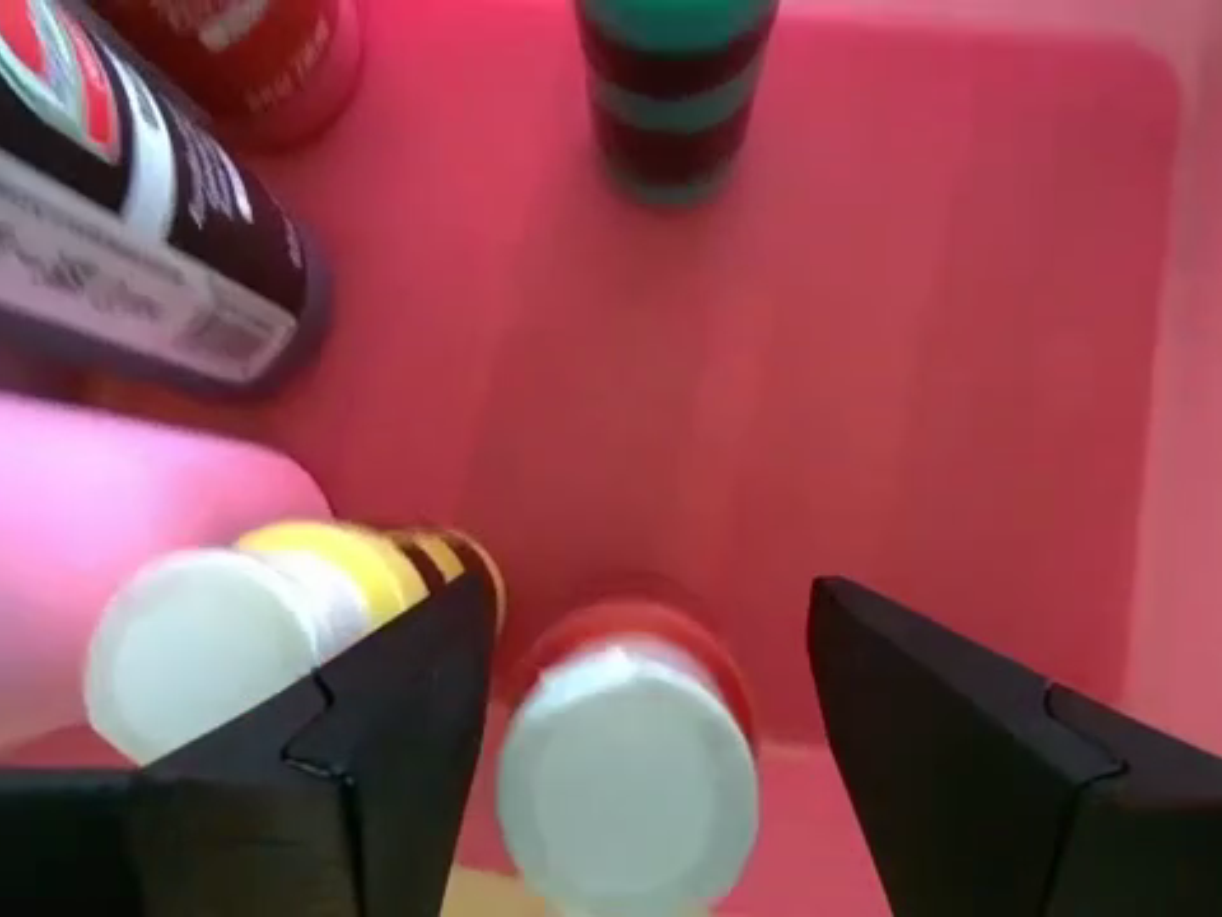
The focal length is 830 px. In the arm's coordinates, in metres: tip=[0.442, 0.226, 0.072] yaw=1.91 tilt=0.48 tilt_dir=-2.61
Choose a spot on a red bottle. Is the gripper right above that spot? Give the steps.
Red bottle: pixel (617, 750)
Spot straight below the gripper: (649, 610)
Gap right in the picture ≈ -0.003 m
Gap up in the picture ≈ -0.013 m
Picture right, in the arm's axes = (cos(yaw), sin(yaw)) = (cos(1.91), sin(1.91)) = (-0.333, 0.943)
Picture up, in the arm's axes = (-sin(yaw), cos(yaw)) = (-0.943, -0.333)
Move = gap right × picture right + gap up × picture up = -0.003 × (-0.333, 0.943) + (-0.013) × (-0.943, -0.333) = (0.013, 0.002) m
Goal = tip + move = (0.442, 0.226) + (0.013, 0.002) = (0.455, 0.228) m
Length of the move = √(0.013² + 0.002²) = 0.013 m
Lined up (within 0.02 m)? 0.013 < 0.02, so yes
